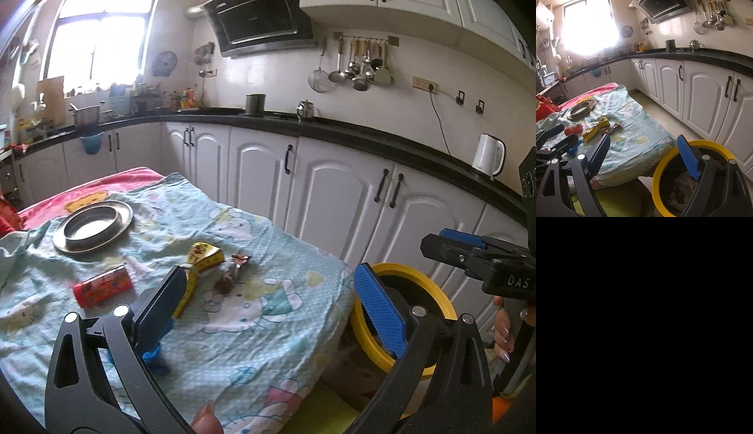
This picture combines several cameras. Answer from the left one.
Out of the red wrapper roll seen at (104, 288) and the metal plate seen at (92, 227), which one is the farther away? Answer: The metal plate
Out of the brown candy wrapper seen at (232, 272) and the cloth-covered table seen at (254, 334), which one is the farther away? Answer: The brown candy wrapper
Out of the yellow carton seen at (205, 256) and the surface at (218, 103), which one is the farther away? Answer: The surface at (218, 103)
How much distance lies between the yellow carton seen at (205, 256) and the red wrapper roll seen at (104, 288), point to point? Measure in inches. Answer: Approximately 6.1 inches
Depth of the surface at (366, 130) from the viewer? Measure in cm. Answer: Approximately 107.6 centimetres
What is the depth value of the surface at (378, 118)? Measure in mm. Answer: Approximately 1016 millimetres
